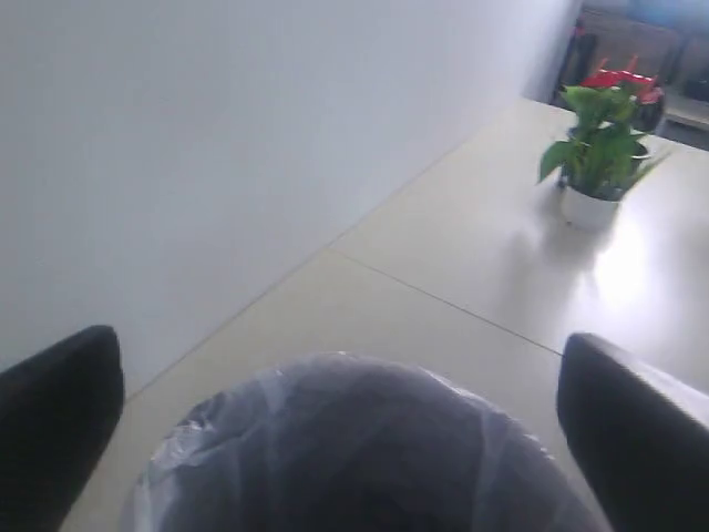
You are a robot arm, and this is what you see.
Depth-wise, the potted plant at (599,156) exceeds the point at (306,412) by 405 mm.
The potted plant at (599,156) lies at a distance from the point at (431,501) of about 594 mm.
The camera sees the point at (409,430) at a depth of 405 mm.
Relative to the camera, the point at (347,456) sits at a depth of 413 mm.
